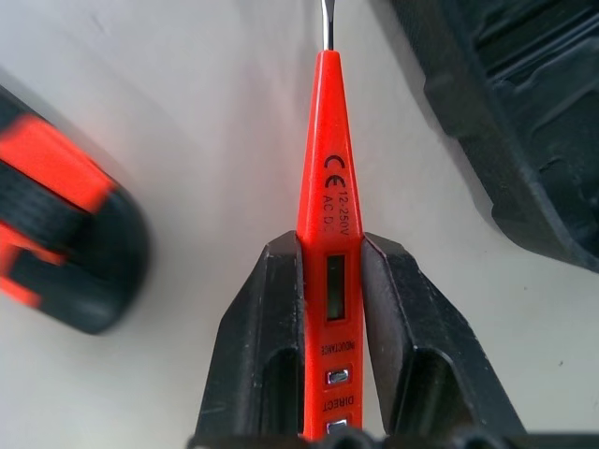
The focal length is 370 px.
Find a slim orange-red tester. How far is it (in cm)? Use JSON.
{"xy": [329, 224], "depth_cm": 9.0}
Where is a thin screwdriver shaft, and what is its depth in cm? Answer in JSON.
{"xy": [329, 25], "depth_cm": 9.4}
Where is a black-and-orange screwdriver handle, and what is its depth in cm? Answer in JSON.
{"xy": [73, 234], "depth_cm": 8.9}
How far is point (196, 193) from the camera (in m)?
0.098
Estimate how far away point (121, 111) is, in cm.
9.4
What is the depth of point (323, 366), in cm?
9.4
